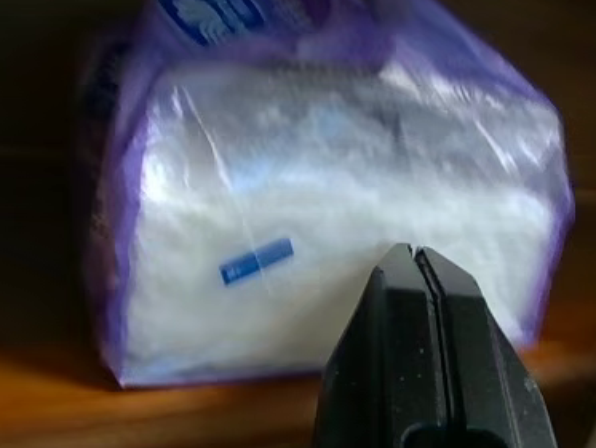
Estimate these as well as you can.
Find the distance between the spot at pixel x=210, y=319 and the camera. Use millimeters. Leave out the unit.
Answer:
115
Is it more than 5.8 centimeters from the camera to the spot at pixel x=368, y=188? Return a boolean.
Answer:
true
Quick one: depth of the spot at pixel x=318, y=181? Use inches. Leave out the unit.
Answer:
4.5
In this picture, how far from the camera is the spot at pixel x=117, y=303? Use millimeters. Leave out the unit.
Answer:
111
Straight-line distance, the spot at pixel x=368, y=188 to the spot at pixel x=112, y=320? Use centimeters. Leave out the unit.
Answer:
5.1
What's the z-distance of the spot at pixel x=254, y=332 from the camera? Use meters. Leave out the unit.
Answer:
0.117
